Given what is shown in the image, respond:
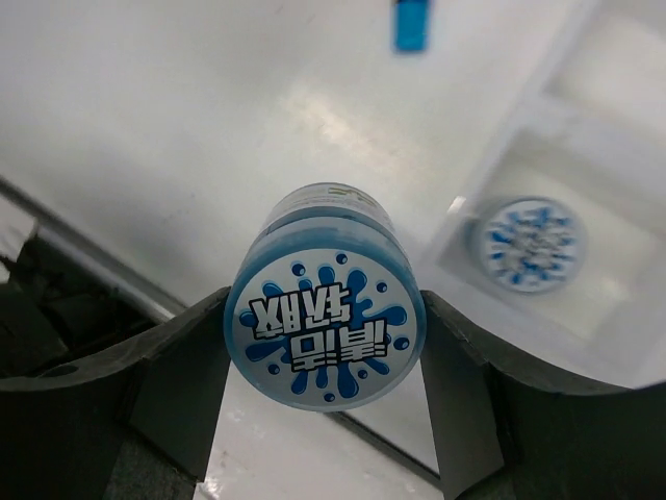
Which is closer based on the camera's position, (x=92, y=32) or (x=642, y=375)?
(x=642, y=375)

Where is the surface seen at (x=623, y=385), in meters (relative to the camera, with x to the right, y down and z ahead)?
(0.225, 0.111, 0.322)

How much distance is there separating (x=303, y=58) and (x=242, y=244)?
16.6 cm

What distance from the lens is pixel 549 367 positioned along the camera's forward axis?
7.9 centimetres

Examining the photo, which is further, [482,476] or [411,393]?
[411,393]

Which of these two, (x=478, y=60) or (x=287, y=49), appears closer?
(x=478, y=60)

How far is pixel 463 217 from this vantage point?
0.847 ft

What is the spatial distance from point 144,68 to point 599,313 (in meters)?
0.438

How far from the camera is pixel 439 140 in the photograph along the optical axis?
328 millimetres

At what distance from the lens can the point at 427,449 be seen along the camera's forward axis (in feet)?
1.167

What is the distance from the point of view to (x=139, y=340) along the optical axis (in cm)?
9.6

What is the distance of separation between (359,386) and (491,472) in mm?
64

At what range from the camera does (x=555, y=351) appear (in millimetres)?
329

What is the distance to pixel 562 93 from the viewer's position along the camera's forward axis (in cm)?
30.8

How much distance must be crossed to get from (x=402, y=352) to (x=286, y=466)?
306 millimetres

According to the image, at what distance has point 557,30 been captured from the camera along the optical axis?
30.6 centimetres

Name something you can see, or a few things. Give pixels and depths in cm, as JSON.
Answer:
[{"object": "held roll", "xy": [325, 324], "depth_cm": 12.5}]

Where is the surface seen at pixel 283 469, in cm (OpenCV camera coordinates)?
(-5.4, 20.5, 37.5)
